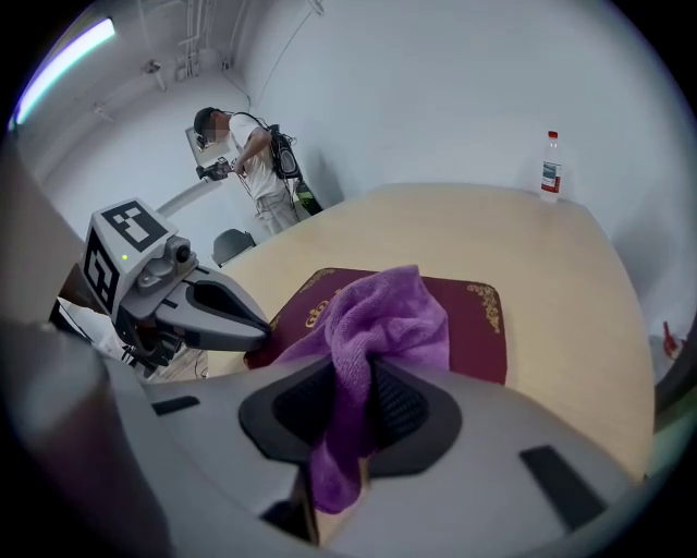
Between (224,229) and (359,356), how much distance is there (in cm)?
263.1

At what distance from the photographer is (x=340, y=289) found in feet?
0.635

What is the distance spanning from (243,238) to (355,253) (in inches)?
64.95

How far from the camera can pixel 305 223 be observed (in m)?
0.647

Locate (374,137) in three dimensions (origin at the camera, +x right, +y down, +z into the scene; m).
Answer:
(0.125, -0.809, 0.803)

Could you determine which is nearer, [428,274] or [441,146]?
[428,274]

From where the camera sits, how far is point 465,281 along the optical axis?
146 millimetres

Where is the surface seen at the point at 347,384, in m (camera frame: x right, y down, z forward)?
(-0.003, 0.070, 0.092)

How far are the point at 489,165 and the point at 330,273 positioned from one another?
0.798m

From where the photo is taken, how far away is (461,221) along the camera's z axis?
0.346 metres

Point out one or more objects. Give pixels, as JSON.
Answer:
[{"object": "strip light", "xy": [65, 60]}]

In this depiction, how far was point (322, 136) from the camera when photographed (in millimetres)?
1061

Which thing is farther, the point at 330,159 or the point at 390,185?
the point at 330,159

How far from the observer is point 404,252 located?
0.307m

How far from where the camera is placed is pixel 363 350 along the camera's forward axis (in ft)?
0.315

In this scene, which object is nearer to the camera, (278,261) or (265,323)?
(265,323)

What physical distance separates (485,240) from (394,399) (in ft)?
1.102

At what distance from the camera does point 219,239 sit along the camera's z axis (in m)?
1.291
